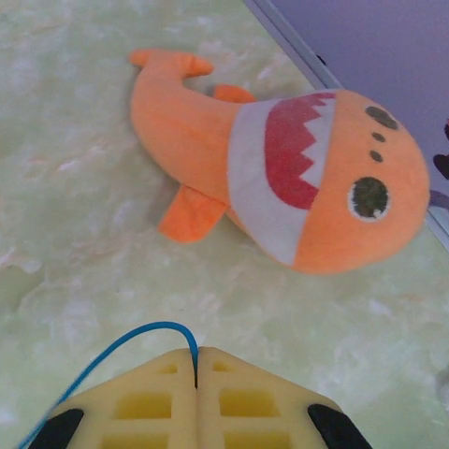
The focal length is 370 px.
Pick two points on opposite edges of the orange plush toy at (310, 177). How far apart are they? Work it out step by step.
Physical span ~ 17.8 cm
Endpoints: (139, 138), (427, 204)
Span in pixels = sqrt((427 - 139)**2 + (204 - 138)**2) = 295 px
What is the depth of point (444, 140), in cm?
30.7
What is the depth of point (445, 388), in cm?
25.0
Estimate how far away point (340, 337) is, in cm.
25.4
